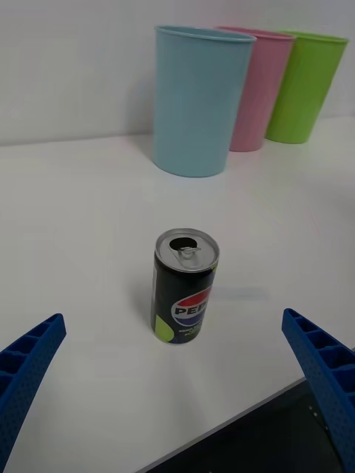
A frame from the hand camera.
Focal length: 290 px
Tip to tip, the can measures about four inches.
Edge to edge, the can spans two inches.
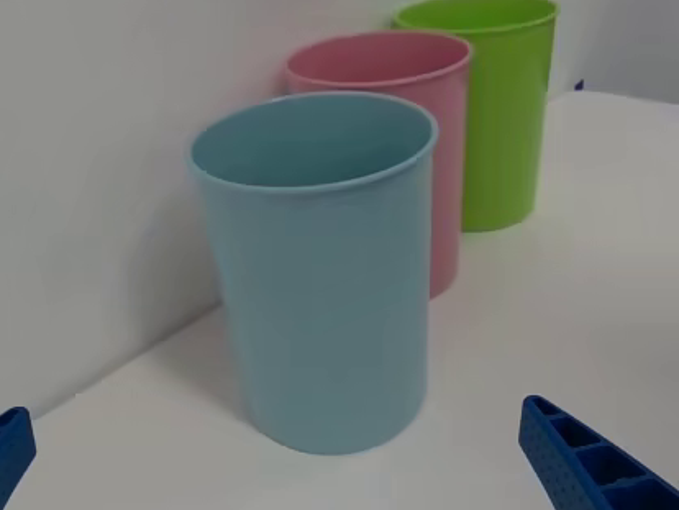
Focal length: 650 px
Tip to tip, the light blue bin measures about eleven inches.
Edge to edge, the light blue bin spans six inches.
